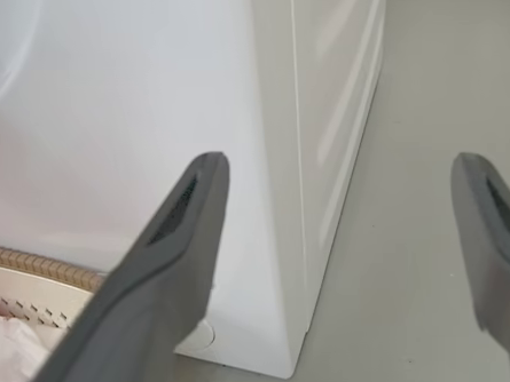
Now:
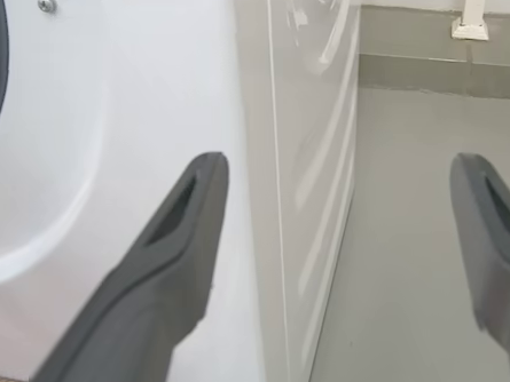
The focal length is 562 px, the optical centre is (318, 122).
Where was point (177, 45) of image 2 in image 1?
out of view
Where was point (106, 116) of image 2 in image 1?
out of view
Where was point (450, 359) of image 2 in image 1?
hidden
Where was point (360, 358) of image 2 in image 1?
[383, 241]
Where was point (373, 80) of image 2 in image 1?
out of view
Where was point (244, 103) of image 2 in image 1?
out of view
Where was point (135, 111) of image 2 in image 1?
out of view
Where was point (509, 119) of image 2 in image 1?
out of view
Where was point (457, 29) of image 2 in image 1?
out of view
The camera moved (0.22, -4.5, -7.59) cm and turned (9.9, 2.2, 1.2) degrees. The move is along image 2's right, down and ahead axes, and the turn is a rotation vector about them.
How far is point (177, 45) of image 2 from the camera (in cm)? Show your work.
In image 1: out of view, so can't triangulate
Depth ≈ 25.2 cm
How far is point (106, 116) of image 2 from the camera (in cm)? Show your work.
In image 1: out of view, so can't triangulate
Depth ≈ 28.5 cm
